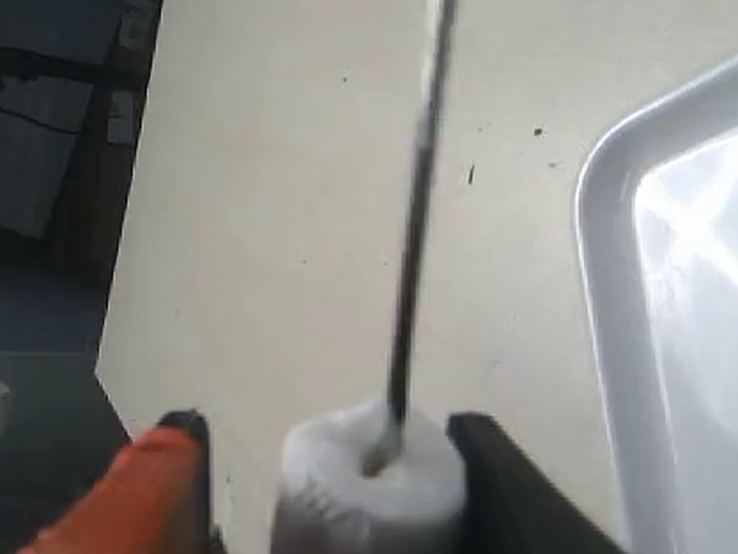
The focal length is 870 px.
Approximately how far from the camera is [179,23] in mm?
786

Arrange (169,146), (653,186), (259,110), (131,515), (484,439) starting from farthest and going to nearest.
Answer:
(169,146) → (259,110) → (653,186) → (484,439) → (131,515)

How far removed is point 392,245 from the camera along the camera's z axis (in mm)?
427

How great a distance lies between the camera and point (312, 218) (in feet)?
1.66

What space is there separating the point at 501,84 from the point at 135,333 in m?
0.53

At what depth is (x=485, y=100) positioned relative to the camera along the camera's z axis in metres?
0.37

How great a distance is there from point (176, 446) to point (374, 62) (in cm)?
38.4

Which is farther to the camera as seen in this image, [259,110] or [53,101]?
[53,101]

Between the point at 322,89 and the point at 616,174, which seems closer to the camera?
the point at 616,174

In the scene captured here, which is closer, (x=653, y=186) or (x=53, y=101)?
(x=653, y=186)

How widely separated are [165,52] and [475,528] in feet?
2.57

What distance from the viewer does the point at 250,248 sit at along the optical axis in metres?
0.58

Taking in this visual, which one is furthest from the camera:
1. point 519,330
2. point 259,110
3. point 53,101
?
point 53,101

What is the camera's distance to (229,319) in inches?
23.86

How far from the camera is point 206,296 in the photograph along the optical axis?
65.0 cm

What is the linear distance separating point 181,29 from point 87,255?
46.54 inches

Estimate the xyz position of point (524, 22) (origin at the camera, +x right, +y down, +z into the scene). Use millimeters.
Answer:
(64, -104, 357)

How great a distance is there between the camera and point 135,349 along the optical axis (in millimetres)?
799

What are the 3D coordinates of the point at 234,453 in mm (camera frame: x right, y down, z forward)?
(-88, 116, 573)

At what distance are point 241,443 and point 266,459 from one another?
40 mm

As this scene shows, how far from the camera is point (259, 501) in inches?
20.89

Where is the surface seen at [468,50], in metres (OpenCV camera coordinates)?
(0.044, -0.102, 0.389)

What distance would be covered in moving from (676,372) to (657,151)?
0.07 meters
